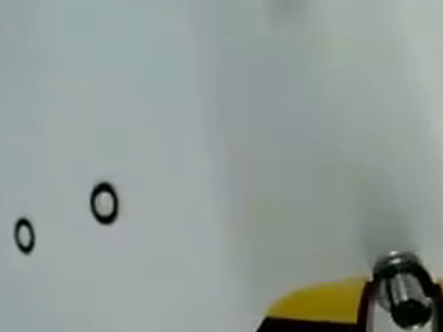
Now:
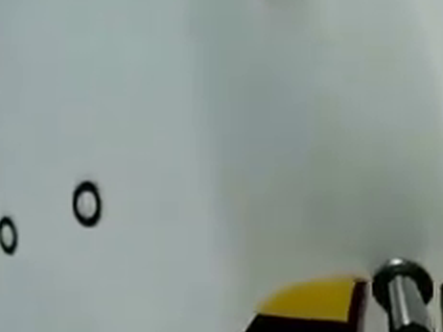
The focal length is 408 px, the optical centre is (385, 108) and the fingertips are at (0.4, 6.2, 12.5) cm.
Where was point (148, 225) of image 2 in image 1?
[160, 226]
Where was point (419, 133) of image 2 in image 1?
[411, 139]
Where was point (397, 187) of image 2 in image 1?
[391, 190]
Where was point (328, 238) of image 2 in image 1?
[328, 238]
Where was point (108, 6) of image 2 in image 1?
[118, 20]
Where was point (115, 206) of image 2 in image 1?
[131, 206]
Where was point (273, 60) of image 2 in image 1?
[275, 72]
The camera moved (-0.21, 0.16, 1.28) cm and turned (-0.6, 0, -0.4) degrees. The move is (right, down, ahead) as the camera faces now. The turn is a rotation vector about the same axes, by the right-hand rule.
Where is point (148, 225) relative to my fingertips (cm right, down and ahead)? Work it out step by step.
In image 1: (160, 226)
Lens distortion: too large to triangulate
Estimated depth ~ 13.3 cm
Right of the camera ~ -9.1 cm
Down from the camera ~ 4.5 cm
Offset = (right, down, depth) - fingertips = (-9.1, 4.5, 13.3) - (0.4, 6.2, 12.5) = (-9.5, -1.7, 0.8) cm
Between the fingers? no
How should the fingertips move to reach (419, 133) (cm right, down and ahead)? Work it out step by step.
In image 1: (411, 139)
Lens distortion: small
With the camera's turn undone = (411, 139) rotated by (0.6, 0, 0.4) degrees = (411, 135)
Shift in x = 411 - 419 = -8 px, too small to triangulate
Estimated depth ~ 14.3 cm
Right of the camera = (x - centre x) * depth / focal length = (419 - 385) * 14.3 / 408 = 1.2 cm
Down from the camera = (y - centre y) * depth / focal length = (133 - 108) * 14.3 / 408 = 0.9 cm
Offset = (right, down, depth) - fingertips = (1.2, 0.9, 14.3) - (0.4, 6.2, 12.5) = (0.8, -5.3, 1.8) cm
Between the fingers? no
